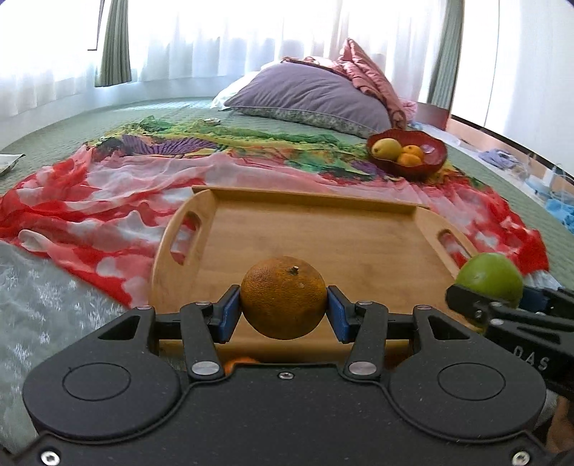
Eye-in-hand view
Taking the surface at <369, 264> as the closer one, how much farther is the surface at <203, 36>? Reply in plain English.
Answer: Around 1013 mm deeper.
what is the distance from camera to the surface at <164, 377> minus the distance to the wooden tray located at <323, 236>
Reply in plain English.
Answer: Something like -276 mm.
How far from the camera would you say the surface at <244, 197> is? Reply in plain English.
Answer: About 379 mm from the camera.
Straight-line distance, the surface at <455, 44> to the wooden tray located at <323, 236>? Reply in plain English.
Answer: That's roughly 1926 mm.
